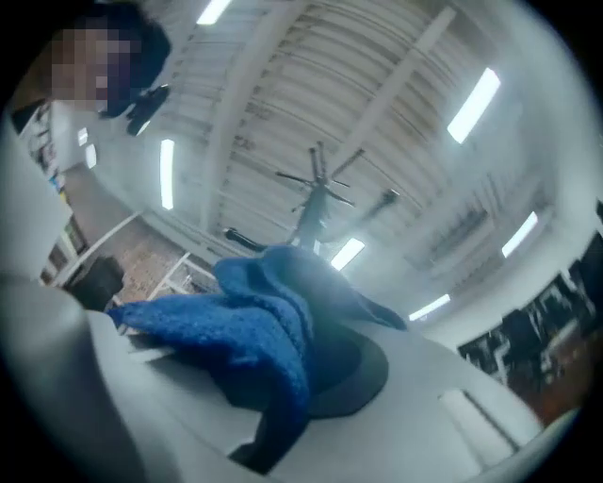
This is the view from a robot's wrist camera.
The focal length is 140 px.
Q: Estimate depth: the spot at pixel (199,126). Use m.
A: 1.661 m
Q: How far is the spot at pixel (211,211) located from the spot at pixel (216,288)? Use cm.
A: 139.6 cm
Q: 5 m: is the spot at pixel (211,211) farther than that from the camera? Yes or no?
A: no
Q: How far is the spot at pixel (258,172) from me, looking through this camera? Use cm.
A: 208.1 cm
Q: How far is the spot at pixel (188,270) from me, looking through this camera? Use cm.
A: 203.1 cm
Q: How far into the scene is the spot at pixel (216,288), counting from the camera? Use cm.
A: 218.6 cm
